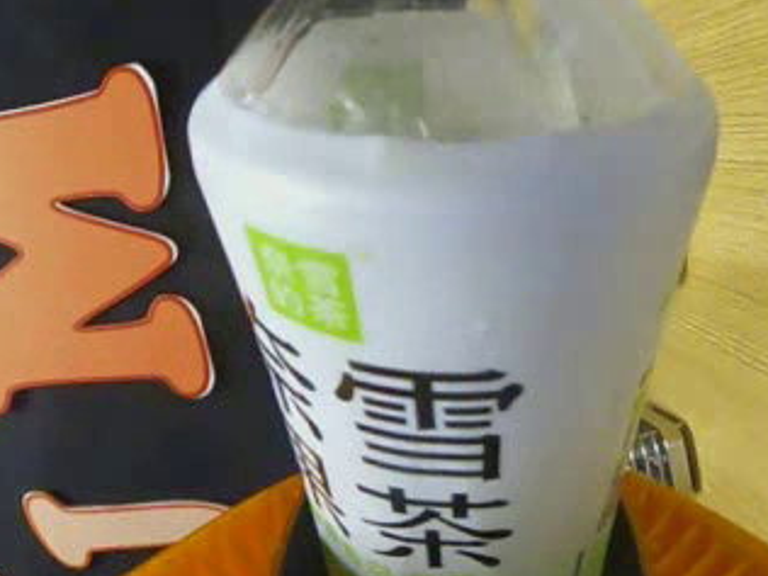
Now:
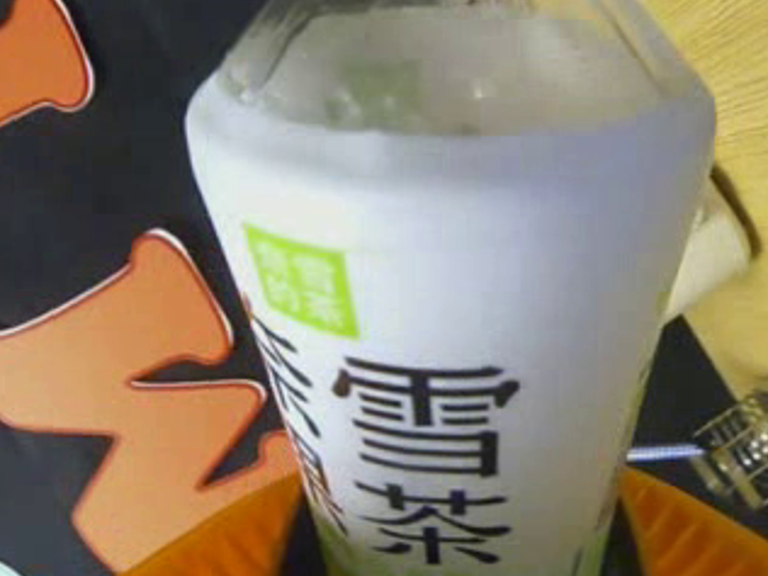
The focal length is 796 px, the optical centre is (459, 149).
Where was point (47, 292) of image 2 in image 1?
[11, 92]
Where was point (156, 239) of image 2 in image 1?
[131, 72]
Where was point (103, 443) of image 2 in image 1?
[5, 254]
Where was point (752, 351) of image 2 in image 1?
hidden
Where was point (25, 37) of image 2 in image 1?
out of view
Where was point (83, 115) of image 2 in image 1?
out of view
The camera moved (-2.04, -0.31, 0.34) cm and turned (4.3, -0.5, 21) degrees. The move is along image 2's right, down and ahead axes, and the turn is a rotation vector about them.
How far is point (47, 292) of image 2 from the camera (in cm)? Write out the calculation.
Match in image 1: (11, 92)
Lens distortion: too large to triangulate
Estimated depth ≈ 72.6 cm
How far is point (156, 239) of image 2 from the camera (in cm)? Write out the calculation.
Match in image 1: (131, 72)
Lens distortion: too large to triangulate
Estimated depth ≈ 73.7 cm
